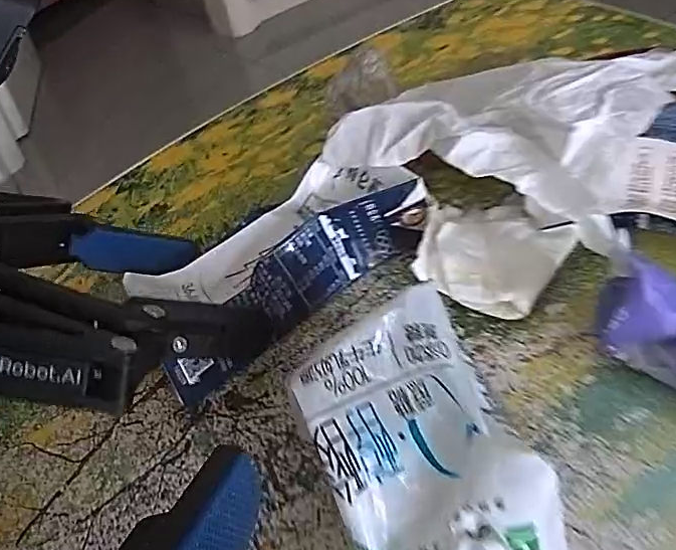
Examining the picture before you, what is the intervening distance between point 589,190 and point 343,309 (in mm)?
110

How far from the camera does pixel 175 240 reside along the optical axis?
264 mm

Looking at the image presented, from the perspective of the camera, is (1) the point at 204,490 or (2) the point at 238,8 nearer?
(1) the point at 204,490

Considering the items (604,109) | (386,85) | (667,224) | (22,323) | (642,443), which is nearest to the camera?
(22,323)

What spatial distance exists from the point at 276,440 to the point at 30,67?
2.404 meters

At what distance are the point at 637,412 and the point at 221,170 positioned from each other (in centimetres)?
26.8

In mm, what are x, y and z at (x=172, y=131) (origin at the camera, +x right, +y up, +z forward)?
(-432, 359, 1520)

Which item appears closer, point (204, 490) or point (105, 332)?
point (204, 490)

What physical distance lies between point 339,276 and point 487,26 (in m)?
0.271

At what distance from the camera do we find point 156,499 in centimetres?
21.3

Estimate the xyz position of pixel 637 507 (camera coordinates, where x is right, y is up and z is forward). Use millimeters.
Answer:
(88, -71, 163)

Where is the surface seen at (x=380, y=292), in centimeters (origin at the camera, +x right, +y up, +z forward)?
(1.8, -0.7, 25.8)

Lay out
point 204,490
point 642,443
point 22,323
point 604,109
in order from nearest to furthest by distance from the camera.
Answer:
point 204,490 → point 22,323 → point 642,443 → point 604,109

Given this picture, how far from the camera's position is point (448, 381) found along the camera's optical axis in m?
0.161

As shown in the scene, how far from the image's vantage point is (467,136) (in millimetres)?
225

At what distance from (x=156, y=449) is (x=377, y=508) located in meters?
0.112

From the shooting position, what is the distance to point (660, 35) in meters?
0.366

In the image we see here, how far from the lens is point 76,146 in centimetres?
164.0

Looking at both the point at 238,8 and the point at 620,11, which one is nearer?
the point at 620,11

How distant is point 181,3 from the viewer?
7.334 feet

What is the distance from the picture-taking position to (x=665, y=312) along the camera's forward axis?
17.5 cm

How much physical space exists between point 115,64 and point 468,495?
2265mm

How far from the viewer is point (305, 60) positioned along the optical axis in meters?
1.618
